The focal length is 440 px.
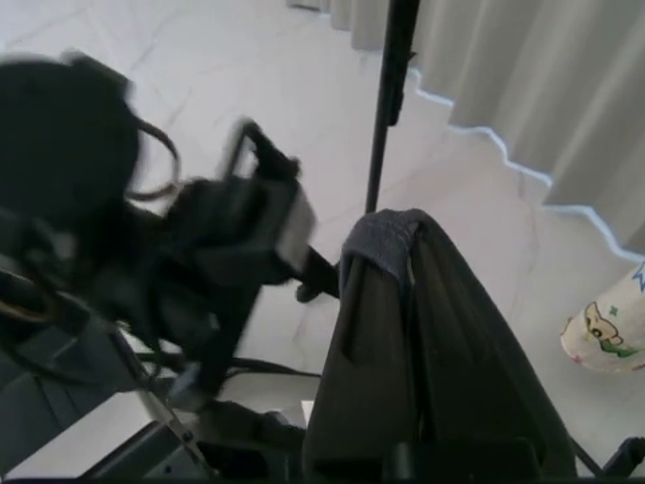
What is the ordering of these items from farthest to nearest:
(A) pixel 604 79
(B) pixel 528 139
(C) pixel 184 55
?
(C) pixel 184 55, (B) pixel 528 139, (A) pixel 604 79

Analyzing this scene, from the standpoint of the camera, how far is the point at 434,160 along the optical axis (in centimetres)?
134.3

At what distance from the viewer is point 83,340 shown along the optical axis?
498 mm

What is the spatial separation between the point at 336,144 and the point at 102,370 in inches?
40.19

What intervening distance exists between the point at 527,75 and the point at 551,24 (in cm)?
15.2

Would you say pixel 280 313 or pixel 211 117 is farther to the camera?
pixel 211 117

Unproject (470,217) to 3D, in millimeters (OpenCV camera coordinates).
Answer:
(430, -72, 1223)

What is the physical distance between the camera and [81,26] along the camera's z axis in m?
1.613

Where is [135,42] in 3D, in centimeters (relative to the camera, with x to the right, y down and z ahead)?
(-65.7, -70.5, 157.8)

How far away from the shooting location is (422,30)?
1.436 meters

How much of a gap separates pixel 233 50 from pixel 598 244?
1369 millimetres

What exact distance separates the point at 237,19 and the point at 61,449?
1.667 m

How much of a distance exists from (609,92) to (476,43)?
16.05 inches

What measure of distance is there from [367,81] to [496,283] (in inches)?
34.37

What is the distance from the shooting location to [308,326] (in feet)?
3.352

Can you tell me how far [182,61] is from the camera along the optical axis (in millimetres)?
1531

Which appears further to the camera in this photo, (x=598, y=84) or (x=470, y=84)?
(x=470, y=84)

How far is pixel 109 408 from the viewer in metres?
0.452

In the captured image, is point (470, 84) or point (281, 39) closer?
point (470, 84)

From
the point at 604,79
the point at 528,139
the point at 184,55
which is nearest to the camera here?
the point at 604,79

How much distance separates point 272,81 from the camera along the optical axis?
4.948 feet

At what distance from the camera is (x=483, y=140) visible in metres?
1.387

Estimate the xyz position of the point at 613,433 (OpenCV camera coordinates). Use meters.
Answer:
(0.644, 0.425, 0.899)
